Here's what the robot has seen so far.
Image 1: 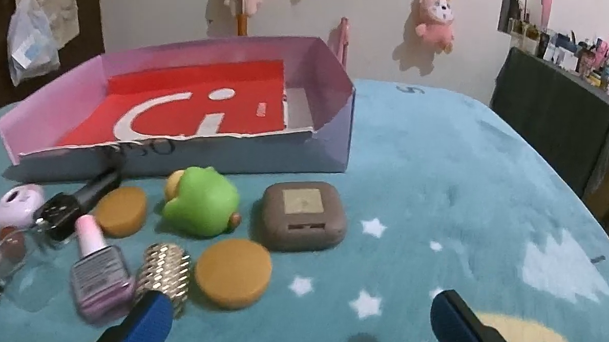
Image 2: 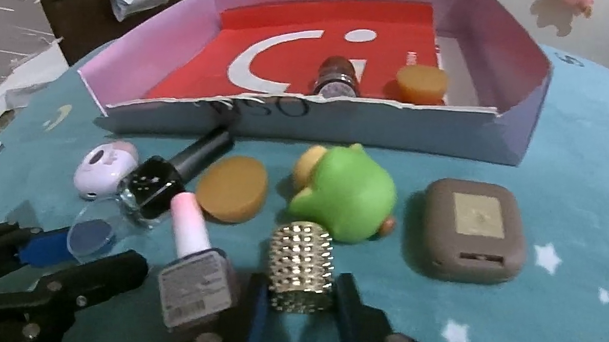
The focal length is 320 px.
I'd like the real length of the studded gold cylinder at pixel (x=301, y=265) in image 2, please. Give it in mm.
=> It measures roughly 37 millimeters.
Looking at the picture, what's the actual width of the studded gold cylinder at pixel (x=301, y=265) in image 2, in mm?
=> Probably around 26 millimeters.
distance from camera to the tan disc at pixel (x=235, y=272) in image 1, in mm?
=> 143 millimeters or so.
